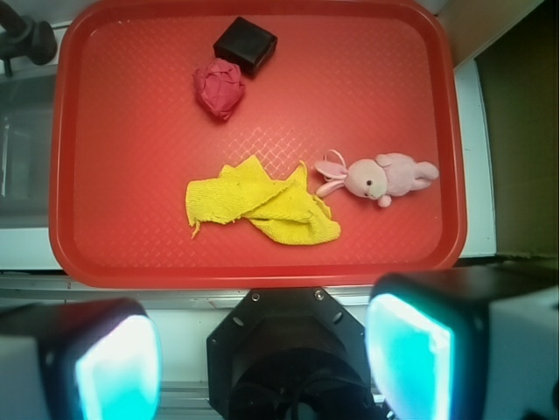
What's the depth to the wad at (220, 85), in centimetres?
27.1

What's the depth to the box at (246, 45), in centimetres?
27.1

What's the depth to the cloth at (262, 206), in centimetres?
27.3

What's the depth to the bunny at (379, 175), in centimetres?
26.5

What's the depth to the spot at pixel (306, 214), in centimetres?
27.1

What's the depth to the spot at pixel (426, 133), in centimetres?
29.7

